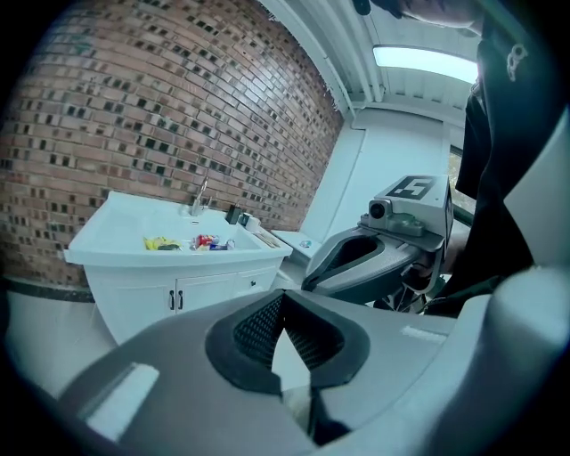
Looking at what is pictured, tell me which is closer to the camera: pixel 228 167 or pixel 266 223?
pixel 228 167

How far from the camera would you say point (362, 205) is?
4.657 feet

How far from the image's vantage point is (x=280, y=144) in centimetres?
105.1

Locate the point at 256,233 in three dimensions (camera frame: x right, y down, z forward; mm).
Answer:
(-212, 46, 960)

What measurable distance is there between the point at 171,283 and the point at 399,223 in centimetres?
67.1

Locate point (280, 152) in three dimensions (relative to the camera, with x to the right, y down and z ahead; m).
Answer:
(-0.052, -0.653, 1.082)

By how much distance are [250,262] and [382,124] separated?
2.141 meters

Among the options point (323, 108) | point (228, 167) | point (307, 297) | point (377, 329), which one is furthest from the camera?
point (323, 108)

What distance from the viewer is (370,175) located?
1361mm

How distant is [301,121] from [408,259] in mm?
1429

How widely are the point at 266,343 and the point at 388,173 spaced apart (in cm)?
179.2

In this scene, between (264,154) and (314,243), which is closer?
(264,154)

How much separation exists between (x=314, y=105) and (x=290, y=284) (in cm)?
180.0

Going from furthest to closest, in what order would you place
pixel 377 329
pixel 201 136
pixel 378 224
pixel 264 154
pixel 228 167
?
pixel 264 154 > pixel 228 167 > pixel 201 136 > pixel 378 224 > pixel 377 329

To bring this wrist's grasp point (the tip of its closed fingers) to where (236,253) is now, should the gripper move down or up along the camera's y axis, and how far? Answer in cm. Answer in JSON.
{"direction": "down", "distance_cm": 5.8}

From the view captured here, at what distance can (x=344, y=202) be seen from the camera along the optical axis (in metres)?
1.542

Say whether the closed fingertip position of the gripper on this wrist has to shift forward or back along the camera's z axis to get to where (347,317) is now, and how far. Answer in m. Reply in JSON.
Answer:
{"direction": "back", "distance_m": 0.053}

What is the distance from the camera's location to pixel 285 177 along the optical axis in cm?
126.0

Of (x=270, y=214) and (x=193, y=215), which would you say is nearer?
(x=193, y=215)

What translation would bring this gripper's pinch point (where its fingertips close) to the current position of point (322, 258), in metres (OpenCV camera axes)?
(0.024, -0.026, 0.002)

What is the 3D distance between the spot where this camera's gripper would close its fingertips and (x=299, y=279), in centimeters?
124.9

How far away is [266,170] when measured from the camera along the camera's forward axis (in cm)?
107.3

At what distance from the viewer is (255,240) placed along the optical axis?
844mm

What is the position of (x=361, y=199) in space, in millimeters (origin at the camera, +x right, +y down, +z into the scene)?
(872, -330, 1426)

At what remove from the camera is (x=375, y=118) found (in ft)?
4.224

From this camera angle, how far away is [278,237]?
132.2 cm

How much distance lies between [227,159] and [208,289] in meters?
0.794
